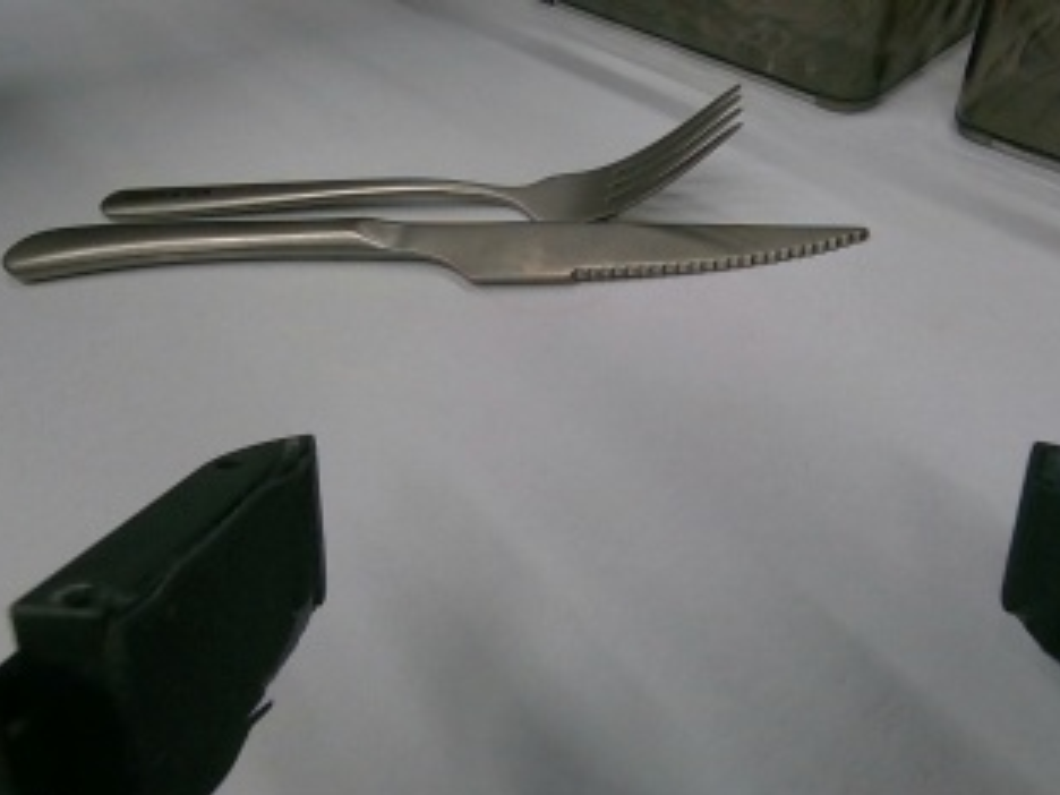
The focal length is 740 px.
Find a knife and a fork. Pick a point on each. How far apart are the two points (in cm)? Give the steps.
Knife: at (494, 253), depth ~ 18.5 cm
Fork: at (575, 195), depth ~ 19.5 cm
Gap in the image plane ~ 2.7 cm
Depth gap = 19.5 - 18.5 = 1.0 cm
Total distance = sqrt(gap in the image plane**2 + depth gap**2) = sqrt(2.7**2 + 1.0**2) = 2.9 cm
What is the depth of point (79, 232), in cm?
20.9
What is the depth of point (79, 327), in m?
0.19
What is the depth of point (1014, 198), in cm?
18.0
